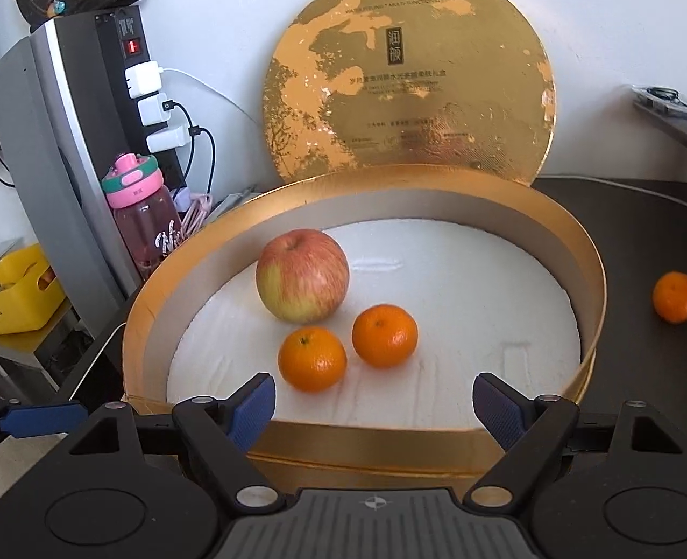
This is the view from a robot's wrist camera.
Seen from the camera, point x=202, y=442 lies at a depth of 0.071 metres.
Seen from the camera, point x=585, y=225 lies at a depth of 0.396 metres.
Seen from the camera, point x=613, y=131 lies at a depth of 0.449 metres.
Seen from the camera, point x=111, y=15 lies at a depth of 0.415 metres.
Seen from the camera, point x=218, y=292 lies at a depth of 0.405 metres.
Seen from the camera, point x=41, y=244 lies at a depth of 0.543 metres.
